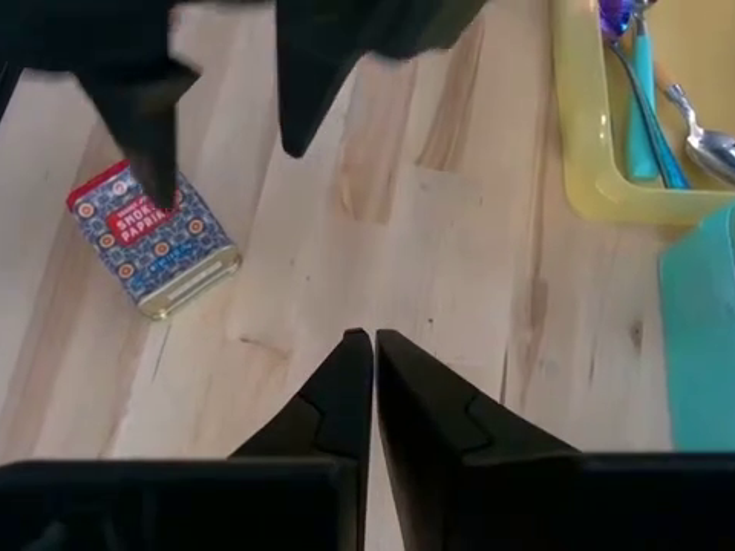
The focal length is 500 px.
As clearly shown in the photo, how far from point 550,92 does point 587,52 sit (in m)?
0.049

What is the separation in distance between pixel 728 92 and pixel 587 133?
0.507 feet

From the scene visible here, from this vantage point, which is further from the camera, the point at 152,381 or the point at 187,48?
the point at 187,48

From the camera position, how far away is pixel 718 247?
0.947 ft

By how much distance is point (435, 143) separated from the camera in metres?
0.352

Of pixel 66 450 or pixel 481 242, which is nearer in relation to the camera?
pixel 66 450

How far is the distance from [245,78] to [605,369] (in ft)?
1.020

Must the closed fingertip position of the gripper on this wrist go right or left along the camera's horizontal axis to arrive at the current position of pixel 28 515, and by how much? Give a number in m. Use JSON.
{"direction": "left", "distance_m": 0.029}

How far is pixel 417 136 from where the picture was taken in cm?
35.1

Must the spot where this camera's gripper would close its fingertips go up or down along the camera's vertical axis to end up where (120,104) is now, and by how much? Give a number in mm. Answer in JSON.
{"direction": "up", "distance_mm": 68}

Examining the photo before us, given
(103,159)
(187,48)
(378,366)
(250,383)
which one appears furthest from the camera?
(187,48)

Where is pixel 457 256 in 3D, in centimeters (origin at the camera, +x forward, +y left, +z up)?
(33.3, -5.8, 1.3)

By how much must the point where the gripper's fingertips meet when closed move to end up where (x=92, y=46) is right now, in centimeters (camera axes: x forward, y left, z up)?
(0.5, 6.9, 7.3)

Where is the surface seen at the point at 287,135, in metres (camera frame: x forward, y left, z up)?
(0.251, 0.041, 0.071)

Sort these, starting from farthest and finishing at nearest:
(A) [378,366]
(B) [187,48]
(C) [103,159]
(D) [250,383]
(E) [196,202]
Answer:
(B) [187,48]
(C) [103,159]
(D) [250,383]
(E) [196,202]
(A) [378,366]

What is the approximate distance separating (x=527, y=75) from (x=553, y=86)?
0.067 ft

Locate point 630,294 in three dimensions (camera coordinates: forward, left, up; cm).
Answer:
(34.0, -17.3, -1.3)

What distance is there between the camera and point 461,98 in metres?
0.363

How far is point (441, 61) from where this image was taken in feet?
1.208

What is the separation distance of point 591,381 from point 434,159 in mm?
177

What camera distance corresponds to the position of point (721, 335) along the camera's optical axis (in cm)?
28.3

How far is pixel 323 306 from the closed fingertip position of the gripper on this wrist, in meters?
0.208

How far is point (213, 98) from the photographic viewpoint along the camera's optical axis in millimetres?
342

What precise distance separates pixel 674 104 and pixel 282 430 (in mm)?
412

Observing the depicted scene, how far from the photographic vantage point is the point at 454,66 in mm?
369

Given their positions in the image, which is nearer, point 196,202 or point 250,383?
point 196,202

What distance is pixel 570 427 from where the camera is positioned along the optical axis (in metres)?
0.314
